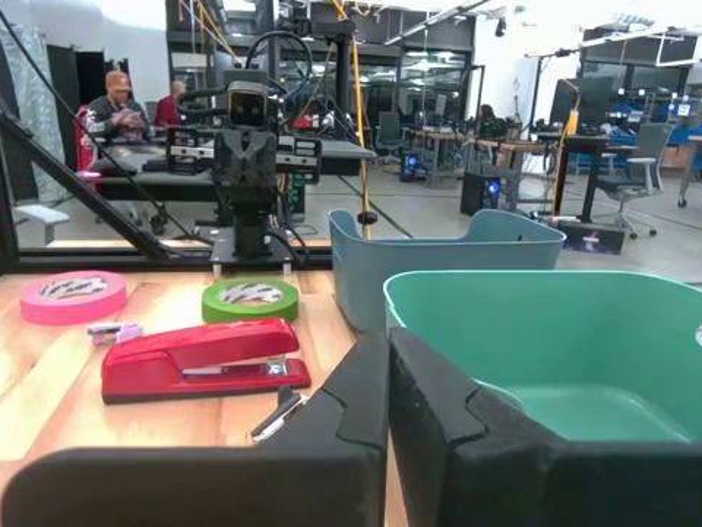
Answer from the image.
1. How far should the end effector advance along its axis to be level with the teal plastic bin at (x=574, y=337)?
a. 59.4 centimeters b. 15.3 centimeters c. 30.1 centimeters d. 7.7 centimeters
c
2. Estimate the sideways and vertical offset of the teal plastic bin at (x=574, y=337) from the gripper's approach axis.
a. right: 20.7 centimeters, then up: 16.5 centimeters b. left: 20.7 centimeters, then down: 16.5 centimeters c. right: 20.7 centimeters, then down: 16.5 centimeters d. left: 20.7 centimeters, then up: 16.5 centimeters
c
